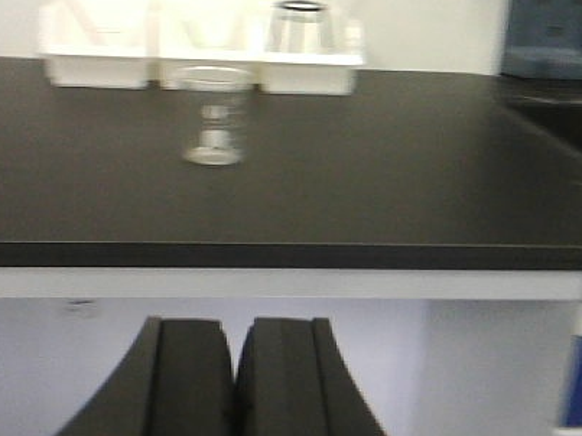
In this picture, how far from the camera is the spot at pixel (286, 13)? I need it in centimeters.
roughly 111.7 centimeters
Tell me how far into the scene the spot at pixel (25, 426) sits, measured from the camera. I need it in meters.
roughly 1.072 meters
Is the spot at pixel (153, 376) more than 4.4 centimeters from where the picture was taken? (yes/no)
yes
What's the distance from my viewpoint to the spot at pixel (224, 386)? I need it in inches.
roughly 4.1 inches
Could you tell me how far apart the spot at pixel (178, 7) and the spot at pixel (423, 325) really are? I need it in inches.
roughly 26.6 inches
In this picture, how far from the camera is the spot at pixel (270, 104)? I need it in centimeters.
roughly 105.0 centimeters
